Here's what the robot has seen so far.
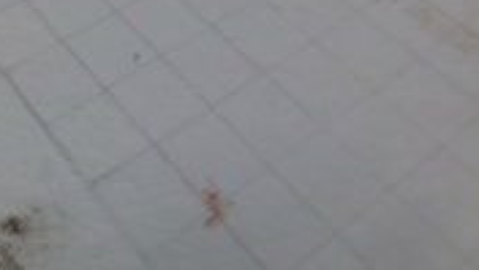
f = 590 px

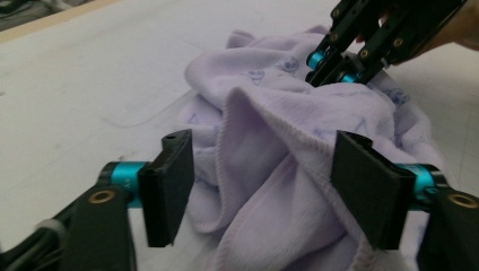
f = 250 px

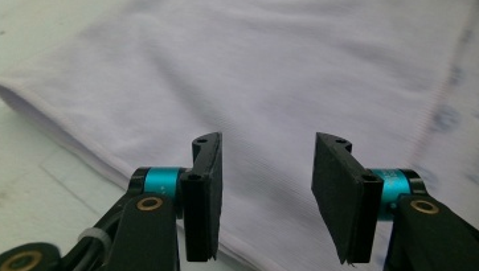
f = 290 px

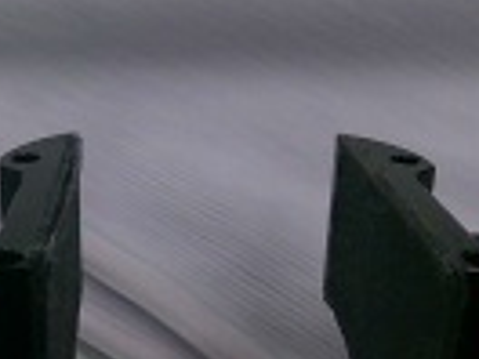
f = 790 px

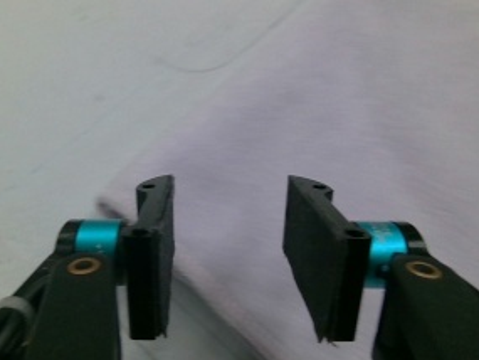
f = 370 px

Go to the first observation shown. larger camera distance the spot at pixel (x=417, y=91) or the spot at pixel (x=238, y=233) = the spot at pixel (x=417, y=91)
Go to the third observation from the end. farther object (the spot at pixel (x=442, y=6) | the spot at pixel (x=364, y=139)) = the spot at pixel (x=442, y=6)
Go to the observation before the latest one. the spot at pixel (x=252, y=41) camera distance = 164 millimetres
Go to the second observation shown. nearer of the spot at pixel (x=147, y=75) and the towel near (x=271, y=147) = the towel near (x=271, y=147)
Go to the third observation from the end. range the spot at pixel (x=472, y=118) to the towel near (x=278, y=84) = 134 millimetres
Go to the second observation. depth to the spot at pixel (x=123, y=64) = 280 millimetres
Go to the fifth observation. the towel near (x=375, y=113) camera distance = 199 millimetres
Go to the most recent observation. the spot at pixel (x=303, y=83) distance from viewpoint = 206 millimetres
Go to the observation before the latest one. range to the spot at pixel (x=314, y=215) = 145 millimetres
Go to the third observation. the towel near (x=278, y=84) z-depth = 220 millimetres
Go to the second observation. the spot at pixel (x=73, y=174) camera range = 189 millimetres
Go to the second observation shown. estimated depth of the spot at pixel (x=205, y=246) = 161 millimetres
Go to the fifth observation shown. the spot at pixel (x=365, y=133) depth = 192 millimetres
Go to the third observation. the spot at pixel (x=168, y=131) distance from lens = 201 millimetres
